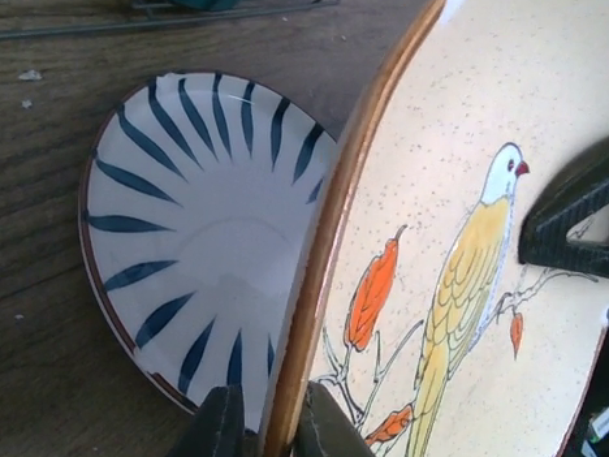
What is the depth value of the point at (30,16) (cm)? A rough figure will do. 24 cm.
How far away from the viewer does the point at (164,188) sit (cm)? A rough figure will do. 25 cm.
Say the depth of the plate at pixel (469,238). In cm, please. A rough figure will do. 14 cm.
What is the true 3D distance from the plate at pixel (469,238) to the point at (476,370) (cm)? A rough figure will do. 5 cm.
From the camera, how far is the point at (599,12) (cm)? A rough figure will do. 14 cm.
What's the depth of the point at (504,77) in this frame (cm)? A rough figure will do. 13 cm.
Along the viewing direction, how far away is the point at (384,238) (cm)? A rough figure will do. 12 cm.
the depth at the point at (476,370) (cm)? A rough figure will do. 17 cm.
